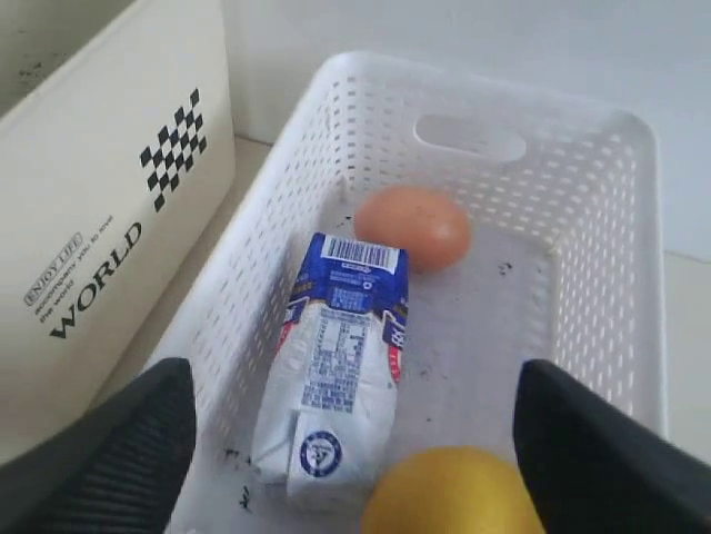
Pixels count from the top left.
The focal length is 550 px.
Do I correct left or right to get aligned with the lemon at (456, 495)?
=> right
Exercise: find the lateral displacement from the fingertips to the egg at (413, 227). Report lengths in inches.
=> 1.2 inches right
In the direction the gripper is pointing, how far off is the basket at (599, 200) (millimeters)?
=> 144 millimeters
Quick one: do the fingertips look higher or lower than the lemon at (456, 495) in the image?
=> higher
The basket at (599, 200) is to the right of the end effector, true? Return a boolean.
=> true
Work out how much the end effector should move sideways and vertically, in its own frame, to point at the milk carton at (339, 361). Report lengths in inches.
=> 0.2 inches left and 1.5 inches down
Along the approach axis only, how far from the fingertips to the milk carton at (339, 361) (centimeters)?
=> 7.4 centimeters
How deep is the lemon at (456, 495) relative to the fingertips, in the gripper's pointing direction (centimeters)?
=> 3.5 centimeters
